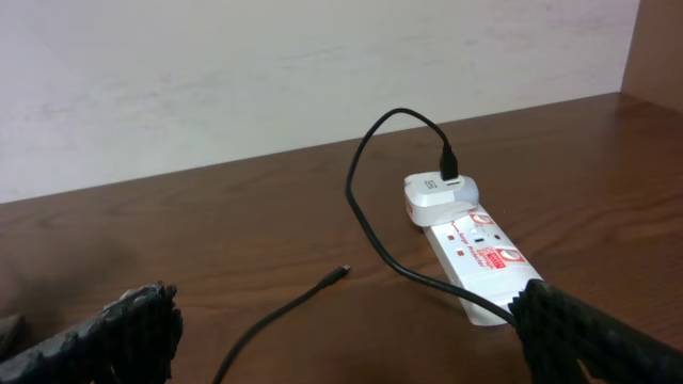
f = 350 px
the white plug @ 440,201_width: 69 mm
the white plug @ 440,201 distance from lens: 330 mm
